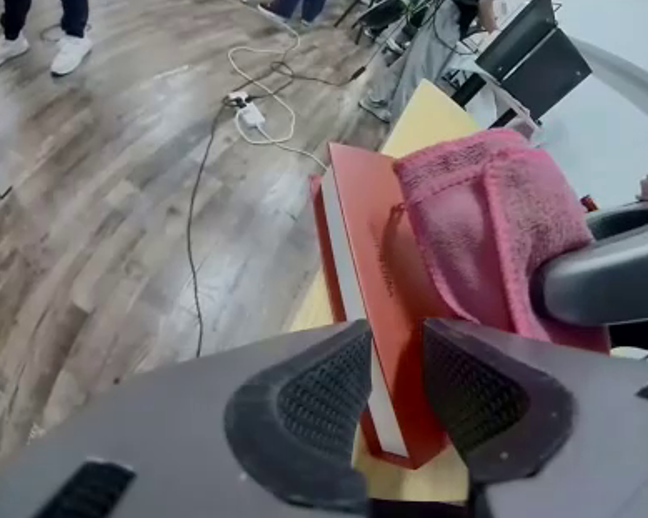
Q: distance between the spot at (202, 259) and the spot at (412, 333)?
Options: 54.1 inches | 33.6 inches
33.6 inches
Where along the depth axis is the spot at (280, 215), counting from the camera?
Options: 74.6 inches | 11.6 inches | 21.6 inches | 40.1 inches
40.1 inches
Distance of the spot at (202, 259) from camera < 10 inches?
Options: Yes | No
No
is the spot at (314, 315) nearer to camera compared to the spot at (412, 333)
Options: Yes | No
No
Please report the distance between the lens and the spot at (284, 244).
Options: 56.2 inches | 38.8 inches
38.8 inches
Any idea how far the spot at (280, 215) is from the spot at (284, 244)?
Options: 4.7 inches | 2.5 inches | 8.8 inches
4.7 inches
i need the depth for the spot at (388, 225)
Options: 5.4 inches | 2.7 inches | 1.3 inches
5.4 inches
